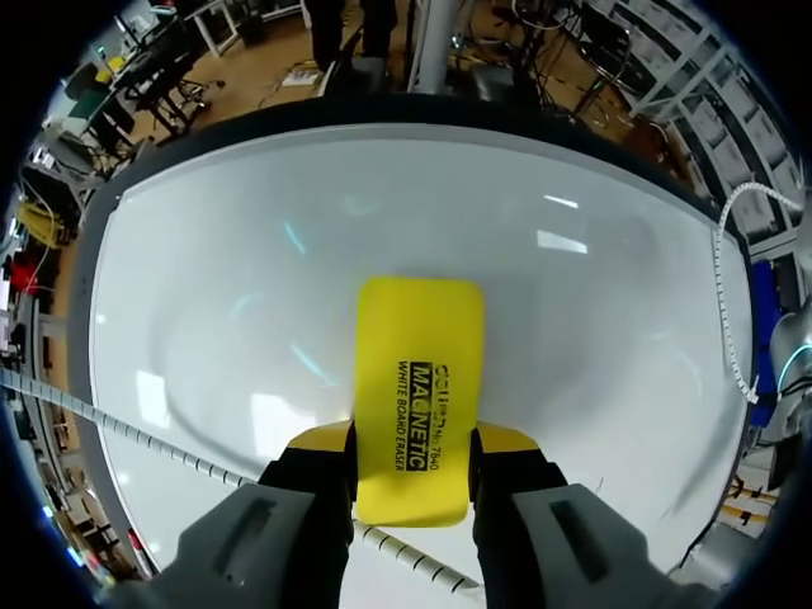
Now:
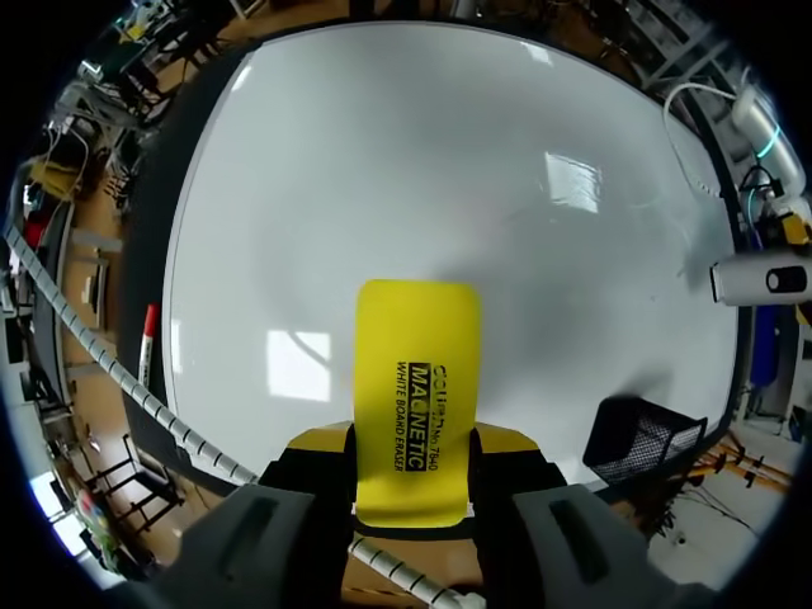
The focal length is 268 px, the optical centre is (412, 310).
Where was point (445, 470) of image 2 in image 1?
moved
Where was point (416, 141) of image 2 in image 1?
hidden
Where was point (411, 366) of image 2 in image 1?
moved
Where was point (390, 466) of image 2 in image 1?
moved
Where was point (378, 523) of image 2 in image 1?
on the gripper
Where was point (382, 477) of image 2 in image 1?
moved
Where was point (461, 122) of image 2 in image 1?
hidden
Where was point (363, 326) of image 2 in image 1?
moved
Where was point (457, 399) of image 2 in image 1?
moved
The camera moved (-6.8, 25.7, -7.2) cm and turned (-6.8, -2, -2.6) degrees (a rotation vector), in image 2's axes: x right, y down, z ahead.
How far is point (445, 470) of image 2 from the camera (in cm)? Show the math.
In image 1: it moved, so can't triangulate
Depth by eye ≈ 8.6 cm
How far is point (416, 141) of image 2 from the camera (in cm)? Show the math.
In image 1: hidden, so can't triangulate
Depth by eye ≈ 19.8 cm
